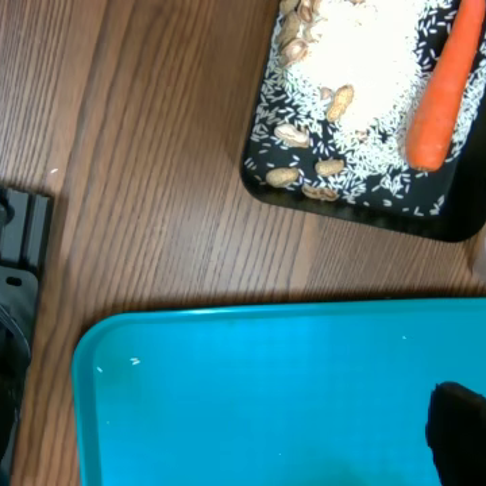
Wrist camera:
Before grasping the orange carrot, should you move the gripper right?

Yes.

Before grasping the teal tray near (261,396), should you move the gripper right?

Yes.

How far forward, along the gripper's axis, is the orange carrot from the tips of the jaws?

244 millimeters.

